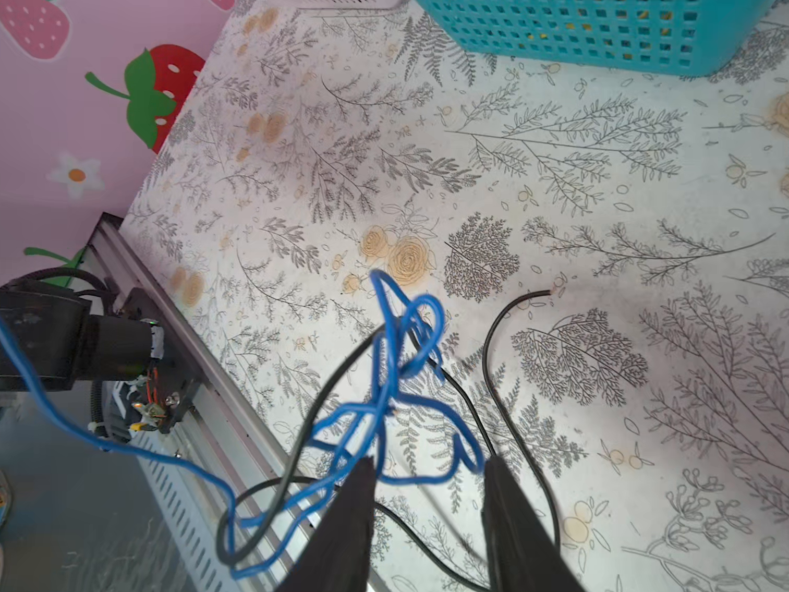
Compared with panning left, does panning the camera right carry more or less chance of the teal perforated plastic basket located at x=641, y=22 blocking the middle of the view? Answer: more
Pulling the teal perforated plastic basket located at x=641, y=22 to centre it in the picture: is the trailing edge its left or right side? Answer: right
